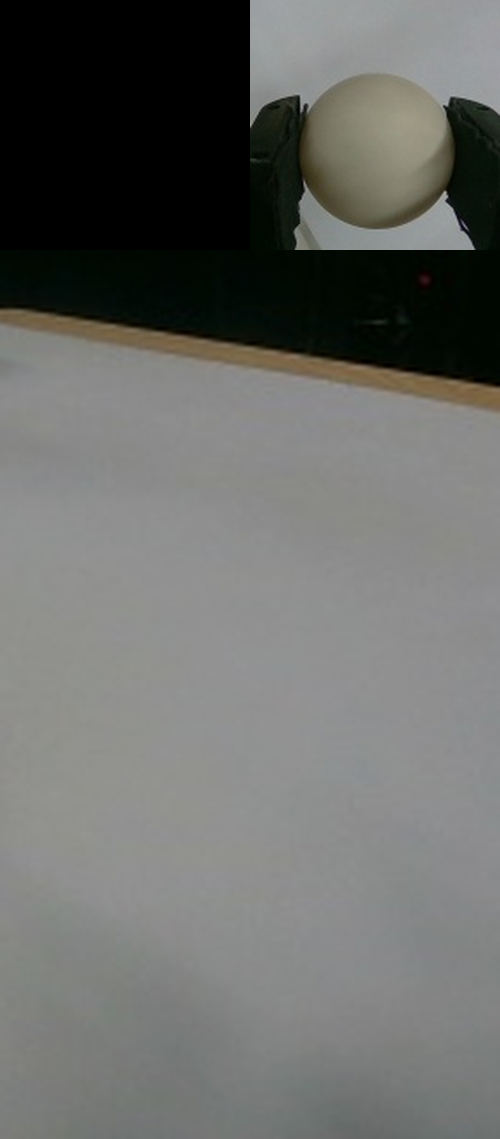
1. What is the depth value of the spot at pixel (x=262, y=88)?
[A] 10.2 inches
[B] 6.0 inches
A
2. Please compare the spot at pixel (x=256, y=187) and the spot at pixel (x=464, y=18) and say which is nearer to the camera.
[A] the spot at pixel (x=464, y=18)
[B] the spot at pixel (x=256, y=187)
B
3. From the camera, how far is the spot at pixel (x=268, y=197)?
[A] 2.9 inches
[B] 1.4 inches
A
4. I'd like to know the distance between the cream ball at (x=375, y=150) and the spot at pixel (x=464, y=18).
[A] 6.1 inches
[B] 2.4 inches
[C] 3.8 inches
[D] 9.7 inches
D
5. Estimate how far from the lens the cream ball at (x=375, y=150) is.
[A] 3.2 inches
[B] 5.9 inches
A
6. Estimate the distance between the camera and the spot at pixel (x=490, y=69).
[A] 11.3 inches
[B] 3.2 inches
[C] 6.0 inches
A
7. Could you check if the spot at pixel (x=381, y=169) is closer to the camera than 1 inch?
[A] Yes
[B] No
B
